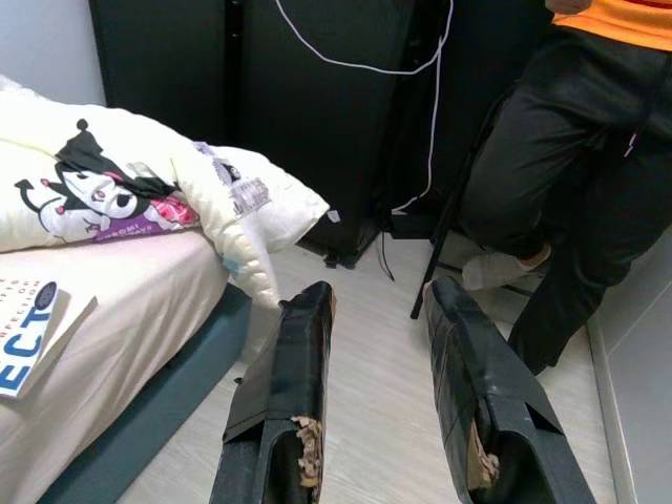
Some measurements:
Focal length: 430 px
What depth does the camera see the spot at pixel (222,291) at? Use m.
0.778 m

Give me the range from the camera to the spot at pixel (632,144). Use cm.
67.6 cm

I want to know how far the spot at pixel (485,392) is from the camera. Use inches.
2.6 in

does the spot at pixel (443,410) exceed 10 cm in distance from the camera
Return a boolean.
False

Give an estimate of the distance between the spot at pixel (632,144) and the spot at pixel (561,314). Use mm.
331 mm

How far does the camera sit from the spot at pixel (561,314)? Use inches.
32.5 in

